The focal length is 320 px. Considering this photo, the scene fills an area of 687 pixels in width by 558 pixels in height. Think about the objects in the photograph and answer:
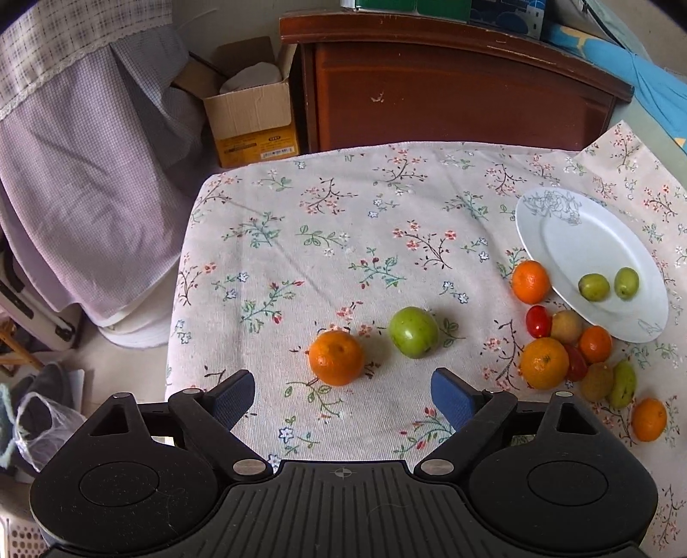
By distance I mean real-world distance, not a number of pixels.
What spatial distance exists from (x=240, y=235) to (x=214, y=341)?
10.5 centimetres

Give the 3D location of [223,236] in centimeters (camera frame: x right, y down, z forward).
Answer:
(-10.7, -5.3, 26.8)

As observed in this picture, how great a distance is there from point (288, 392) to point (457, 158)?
1.035 feet

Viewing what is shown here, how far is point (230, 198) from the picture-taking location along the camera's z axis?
300mm

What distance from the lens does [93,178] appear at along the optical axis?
12.33 inches

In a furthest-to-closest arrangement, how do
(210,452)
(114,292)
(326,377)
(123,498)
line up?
(114,292) > (326,377) > (210,452) > (123,498)

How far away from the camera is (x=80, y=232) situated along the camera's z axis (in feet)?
1.129

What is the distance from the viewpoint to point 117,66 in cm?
24.1

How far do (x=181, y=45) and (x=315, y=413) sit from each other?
1.932ft

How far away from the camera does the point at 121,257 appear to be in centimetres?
41.0

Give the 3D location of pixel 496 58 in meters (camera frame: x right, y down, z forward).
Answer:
(0.169, -0.266, 0.254)

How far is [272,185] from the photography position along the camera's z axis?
12.35 inches

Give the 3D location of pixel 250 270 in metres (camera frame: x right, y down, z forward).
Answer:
(-0.074, -0.020, 0.247)

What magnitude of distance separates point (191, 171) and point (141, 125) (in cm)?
13.5

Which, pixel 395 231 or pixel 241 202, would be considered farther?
pixel 241 202

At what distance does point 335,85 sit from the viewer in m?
0.281

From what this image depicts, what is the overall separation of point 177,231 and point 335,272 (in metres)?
0.329

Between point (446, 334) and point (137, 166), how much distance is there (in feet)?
1.366

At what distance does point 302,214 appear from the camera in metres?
0.288

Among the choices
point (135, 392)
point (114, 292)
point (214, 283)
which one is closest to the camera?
point (214, 283)

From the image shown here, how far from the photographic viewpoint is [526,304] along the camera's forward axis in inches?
8.92

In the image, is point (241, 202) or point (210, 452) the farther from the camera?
point (241, 202)

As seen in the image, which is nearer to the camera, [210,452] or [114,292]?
[210,452]
